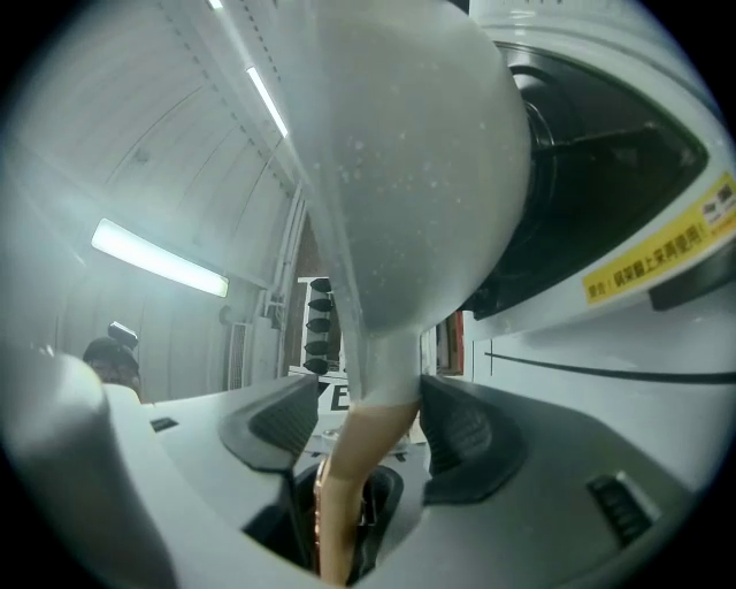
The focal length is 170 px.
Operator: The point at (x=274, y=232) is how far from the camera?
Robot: Approximately 245.5 cm
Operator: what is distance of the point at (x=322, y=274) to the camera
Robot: Approximately 253.1 cm
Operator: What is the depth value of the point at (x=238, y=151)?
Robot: Approximately 150.5 cm
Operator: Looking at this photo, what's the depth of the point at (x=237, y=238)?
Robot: Approximately 177.2 cm
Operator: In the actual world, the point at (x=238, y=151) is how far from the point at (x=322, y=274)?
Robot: Approximately 204.7 cm
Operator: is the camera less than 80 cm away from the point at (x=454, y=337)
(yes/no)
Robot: No
